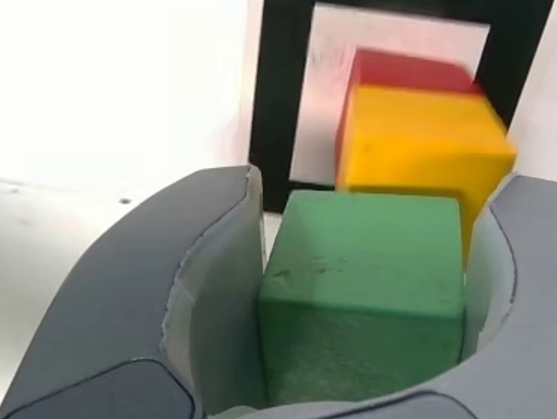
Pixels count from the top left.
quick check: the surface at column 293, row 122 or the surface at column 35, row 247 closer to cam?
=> the surface at column 293, row 122
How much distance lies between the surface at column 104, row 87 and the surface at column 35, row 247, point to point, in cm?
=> 9.2 cm
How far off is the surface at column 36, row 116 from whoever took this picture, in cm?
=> 24.0 cm
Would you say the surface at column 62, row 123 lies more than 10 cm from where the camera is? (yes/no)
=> yes
